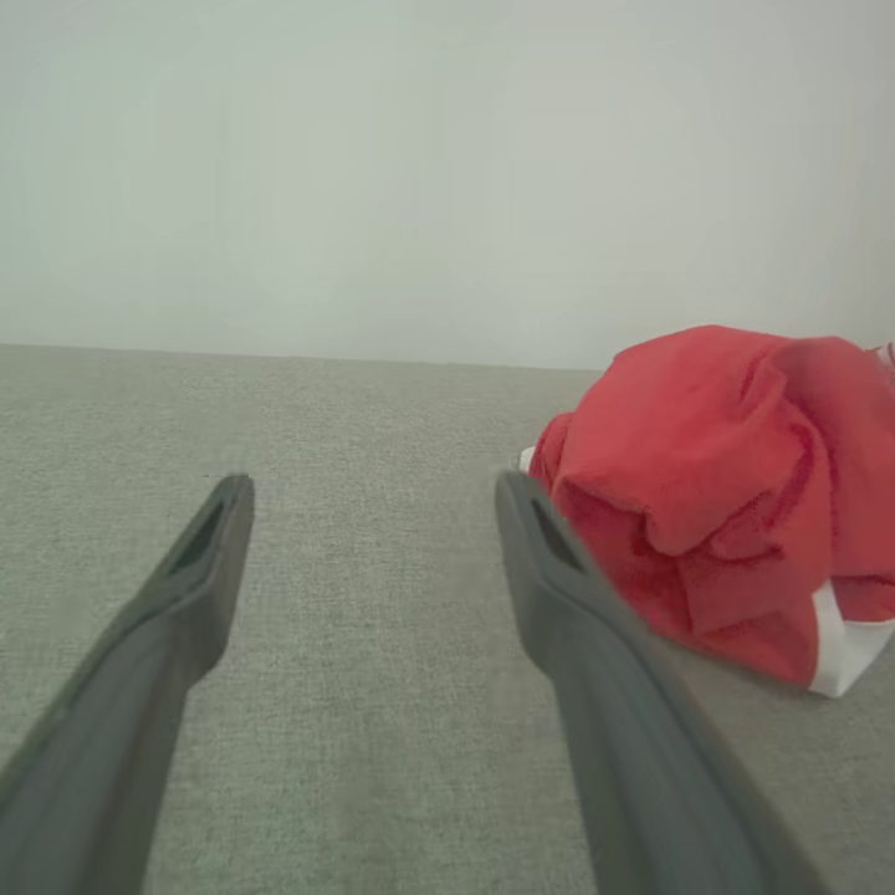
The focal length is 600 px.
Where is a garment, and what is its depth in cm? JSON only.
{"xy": [735, 468], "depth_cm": 18.0}
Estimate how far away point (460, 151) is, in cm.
50.6
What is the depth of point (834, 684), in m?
0.197
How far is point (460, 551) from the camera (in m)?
0.247
